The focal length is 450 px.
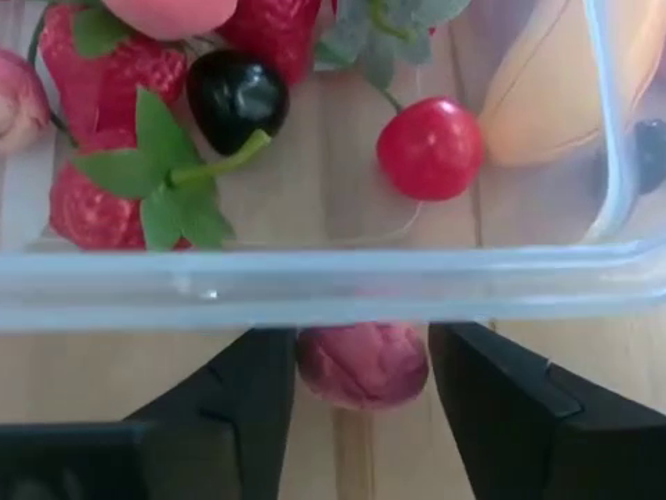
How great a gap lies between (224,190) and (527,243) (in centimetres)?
8.7

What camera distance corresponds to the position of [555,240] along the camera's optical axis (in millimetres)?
131

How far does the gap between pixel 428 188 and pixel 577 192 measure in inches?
2.15

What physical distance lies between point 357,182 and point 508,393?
73mm

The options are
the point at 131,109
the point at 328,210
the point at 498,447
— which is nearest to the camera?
the point at 498,447

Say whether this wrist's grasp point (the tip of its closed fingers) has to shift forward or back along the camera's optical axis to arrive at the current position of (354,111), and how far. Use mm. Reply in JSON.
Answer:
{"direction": "forward", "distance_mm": 23}

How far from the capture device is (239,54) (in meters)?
0.108

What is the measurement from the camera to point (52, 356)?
0.110 metres

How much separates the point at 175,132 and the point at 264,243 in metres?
0.036

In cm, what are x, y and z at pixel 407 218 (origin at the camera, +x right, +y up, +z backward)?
(2.1, 0.9, -12.7)

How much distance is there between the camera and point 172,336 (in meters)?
0.114

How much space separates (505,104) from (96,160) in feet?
0.325

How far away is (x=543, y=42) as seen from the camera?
4.55 inches

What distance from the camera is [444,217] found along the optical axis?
0.128 meters

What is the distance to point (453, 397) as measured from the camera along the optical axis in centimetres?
9.2

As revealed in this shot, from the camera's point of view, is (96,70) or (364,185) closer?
(96,70)

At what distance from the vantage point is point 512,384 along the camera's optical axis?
0.070 m

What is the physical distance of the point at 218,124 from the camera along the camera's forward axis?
10.5 centimetres

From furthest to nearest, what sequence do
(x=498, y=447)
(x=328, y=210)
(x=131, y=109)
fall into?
(x=328, y=210), (x=131, y=109), (x=498, y=447)

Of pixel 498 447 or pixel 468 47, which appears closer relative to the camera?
pixel 498 447

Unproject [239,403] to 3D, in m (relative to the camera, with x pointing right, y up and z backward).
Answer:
(-0.013, -0.021, -0.062)

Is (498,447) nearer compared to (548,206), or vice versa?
(498,447)

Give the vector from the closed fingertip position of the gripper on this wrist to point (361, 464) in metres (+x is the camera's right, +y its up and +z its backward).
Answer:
(-0.003, -0.035, -0.002)

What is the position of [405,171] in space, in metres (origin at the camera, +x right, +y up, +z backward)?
(0.018, 0.019, -0.112)

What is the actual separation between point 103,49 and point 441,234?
0.306 ft

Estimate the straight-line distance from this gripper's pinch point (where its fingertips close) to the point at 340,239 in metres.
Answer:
0.027

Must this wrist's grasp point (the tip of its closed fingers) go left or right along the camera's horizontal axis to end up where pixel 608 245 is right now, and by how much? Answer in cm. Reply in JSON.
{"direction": "right", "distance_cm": 2.5}
